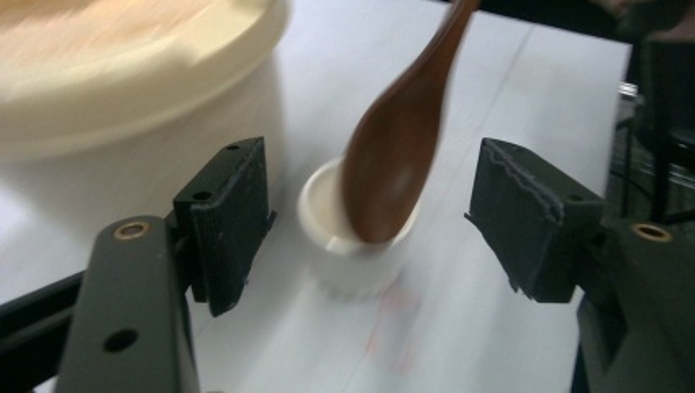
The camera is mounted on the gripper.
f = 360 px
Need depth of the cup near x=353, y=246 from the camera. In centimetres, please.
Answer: About 17.6 centimetres.
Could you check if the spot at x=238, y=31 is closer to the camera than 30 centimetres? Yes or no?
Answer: yes
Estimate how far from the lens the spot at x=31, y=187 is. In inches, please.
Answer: I'd estimate 6.7 inches.
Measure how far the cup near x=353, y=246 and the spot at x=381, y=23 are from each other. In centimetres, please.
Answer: They're about 35.9 centimetres apart.
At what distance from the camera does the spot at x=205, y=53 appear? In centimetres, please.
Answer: 14.0 centimetres, roughly.
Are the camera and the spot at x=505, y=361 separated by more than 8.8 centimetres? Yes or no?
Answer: yes
